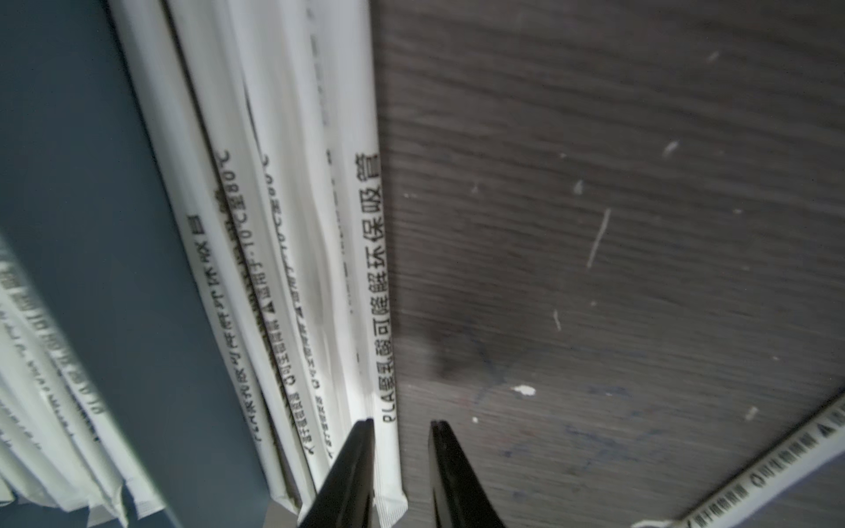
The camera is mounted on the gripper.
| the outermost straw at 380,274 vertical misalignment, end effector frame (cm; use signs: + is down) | -4.6 |
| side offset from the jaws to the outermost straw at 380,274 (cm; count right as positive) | -1.0 |
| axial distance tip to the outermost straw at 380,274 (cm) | 1.6 |
